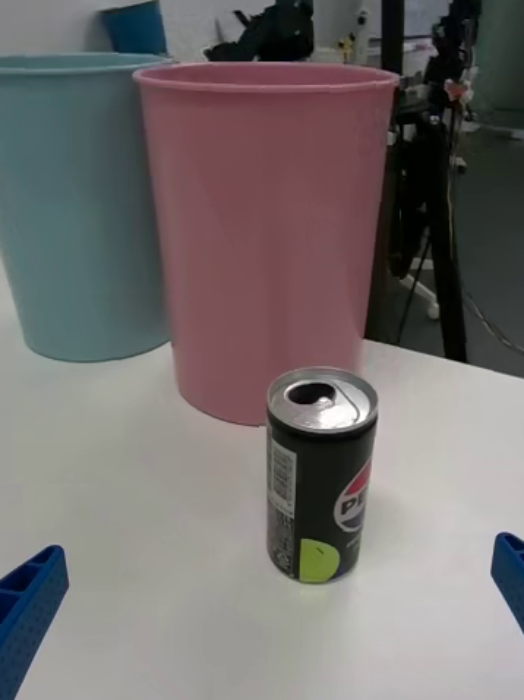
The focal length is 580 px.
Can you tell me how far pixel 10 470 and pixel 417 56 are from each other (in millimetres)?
4202

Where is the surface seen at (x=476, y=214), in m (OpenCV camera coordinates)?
(1.408, -0.886, 3.798)

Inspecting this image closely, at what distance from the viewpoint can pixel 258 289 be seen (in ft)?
1.18

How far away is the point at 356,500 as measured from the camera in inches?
10.71

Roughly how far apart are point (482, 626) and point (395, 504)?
9.0cm

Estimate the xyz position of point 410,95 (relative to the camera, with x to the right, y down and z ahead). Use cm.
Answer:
(21.4, -36.5, 84.6)

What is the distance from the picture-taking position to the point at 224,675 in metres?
0.25

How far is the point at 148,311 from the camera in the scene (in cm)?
49.8

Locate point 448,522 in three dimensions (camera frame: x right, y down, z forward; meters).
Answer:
(0.111, 0.102, 0.332)

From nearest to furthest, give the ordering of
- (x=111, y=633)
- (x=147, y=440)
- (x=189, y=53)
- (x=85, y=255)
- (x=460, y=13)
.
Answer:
(x=111, y=633)
(x=147, y=440)
(x=85, y=255)
(x=460, y=13)
(x=189, y=53)

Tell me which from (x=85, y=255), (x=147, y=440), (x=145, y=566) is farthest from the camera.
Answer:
(x=85, y=255)

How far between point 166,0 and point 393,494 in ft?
7.45

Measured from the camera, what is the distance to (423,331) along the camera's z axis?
7.563 feet

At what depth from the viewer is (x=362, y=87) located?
1.028ft

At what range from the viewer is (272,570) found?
30.3 cm

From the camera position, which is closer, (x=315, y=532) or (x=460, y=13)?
(x=315, y=532)

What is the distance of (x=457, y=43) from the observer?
82.9 cm

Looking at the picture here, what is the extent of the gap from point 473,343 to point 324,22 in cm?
207.6

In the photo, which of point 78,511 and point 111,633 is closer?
point 111,633

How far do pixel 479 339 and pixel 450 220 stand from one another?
5.132ft

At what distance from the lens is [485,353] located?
86.05 inches

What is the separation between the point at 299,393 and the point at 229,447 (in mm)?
132

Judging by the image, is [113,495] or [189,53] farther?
[189,53]
